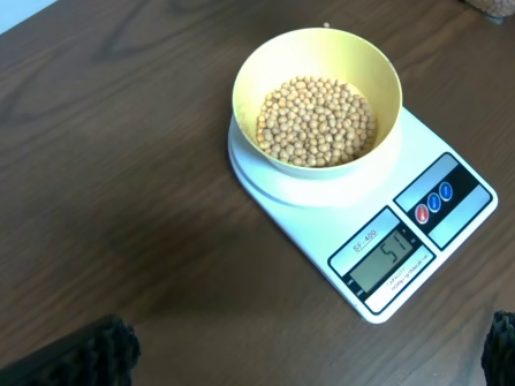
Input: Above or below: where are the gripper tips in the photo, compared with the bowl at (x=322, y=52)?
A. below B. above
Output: A.
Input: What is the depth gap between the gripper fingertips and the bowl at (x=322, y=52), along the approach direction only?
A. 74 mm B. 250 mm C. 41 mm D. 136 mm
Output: B.
